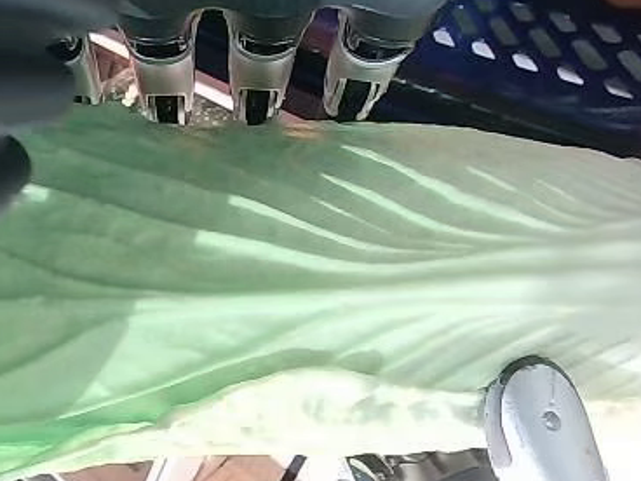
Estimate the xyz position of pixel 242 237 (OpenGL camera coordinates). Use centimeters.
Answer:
(-1.5, 0.1, -10.9)

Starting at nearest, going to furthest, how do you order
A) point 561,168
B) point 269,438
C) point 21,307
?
point 21,307 < point 269,438 < point 561,168

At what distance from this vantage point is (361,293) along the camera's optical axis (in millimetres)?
115

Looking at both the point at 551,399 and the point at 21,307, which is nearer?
the point at 21,307

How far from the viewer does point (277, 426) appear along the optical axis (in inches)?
4.38

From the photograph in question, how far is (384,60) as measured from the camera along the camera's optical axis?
0.14m

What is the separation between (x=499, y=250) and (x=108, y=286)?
8.6 centimetres

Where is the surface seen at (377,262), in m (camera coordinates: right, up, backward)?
(0.011, -0.005, -0.118)

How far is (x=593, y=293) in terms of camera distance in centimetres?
13.5

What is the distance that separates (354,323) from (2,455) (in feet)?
0.24

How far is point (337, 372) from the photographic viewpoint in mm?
113

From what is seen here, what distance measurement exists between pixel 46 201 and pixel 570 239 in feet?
0.38

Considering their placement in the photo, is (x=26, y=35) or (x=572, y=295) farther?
(x=572, y=295)

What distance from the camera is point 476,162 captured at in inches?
5.52

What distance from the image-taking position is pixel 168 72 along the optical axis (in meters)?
0.13

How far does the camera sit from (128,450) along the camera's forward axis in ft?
0.32

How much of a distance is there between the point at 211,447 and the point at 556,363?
0.07 m

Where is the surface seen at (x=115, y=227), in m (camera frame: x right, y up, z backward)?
(-0.038, 0.003, -0.100)

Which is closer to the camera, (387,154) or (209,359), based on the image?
(209,359)

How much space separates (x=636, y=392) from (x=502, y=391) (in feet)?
0.15

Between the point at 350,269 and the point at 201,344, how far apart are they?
3.4 centimetres

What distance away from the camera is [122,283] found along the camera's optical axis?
96mm

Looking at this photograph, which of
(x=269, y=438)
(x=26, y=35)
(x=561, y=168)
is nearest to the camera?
(x=26, y=35)
